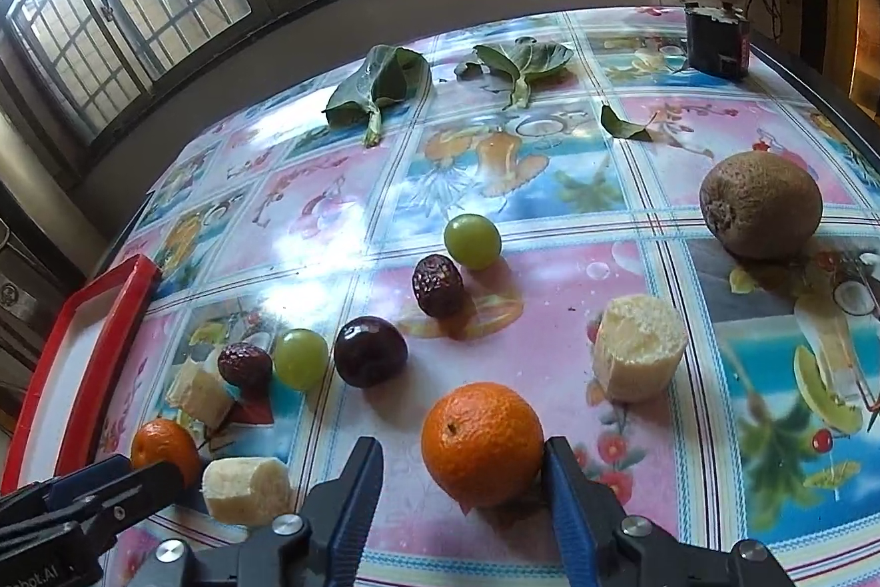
Operator: Do you know how wide the orange is?
Robot: Approximately 0.032 m.
Operator: Which of the orange and the grape is the camera farther from?
Robot: The grape, I'd say.
Operator: What depth would a depth sensor at the camera report for the table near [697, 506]?
Robot: Close to 0.103 m.
